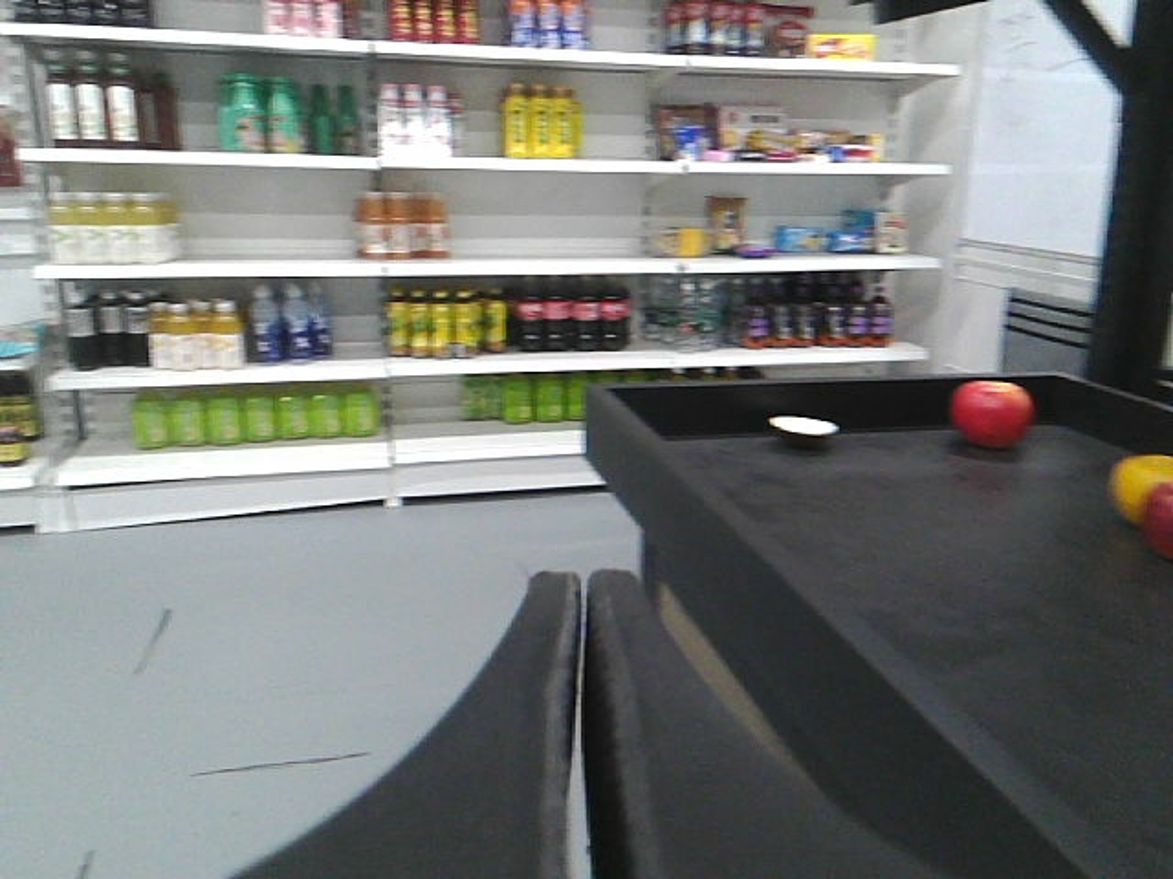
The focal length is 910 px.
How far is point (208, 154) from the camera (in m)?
2.397
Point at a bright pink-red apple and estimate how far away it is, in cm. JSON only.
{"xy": [992, 412], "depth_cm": 115.4}
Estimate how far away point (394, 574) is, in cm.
226.7
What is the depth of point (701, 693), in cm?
8.7
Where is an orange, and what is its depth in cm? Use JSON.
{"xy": [1139, 475], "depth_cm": 93.3}
